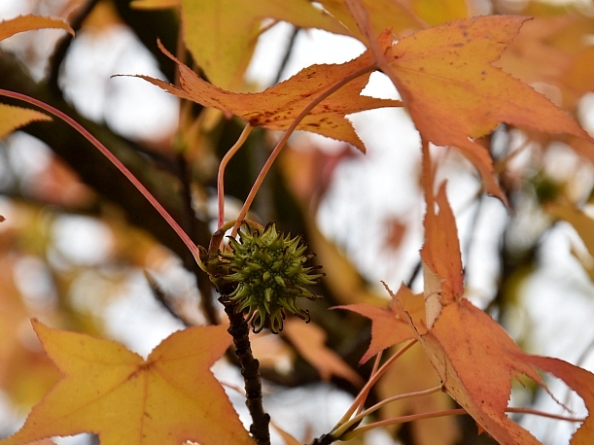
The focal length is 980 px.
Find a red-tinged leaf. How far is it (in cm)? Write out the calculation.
Location: (291, 98)
Endpoints: (139, 77), (400, 104)
Span in the image = √((400 - 139)² + (104 - 77)²) = 262 px
Real span ≈ 8.2 cm
Depth = focal length · real span / span in the image = 980 · 8.2 / 262 = 30.7 cm
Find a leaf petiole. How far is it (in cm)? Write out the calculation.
Location: (287, 136)
Endpoints: (230, 235), (374, 62)
Span in the image = √((374 - 230)² + (235 - 62)²) = 225 px
Real span ≈ 6.9 cm
Depth = focal length · real span / span in the image = 980 · 6.9 / 225 = 30.1 cm
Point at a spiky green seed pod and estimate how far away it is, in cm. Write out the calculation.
Location: (268, 276)
Endpoints: (254, 224), (282, 328)
Span in the image = √((282 - 254)² + (328 - 224)²) = 108 px
Real span ≈ 3.5 cm
Depth = focal length · real span / span in the image = 980 · 3.5 / 108 = 31.8 cm
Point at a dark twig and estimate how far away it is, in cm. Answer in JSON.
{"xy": [249, 373], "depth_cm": 31.7}
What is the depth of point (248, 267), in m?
0.311
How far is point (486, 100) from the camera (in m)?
0.305
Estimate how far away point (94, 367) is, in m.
0.330
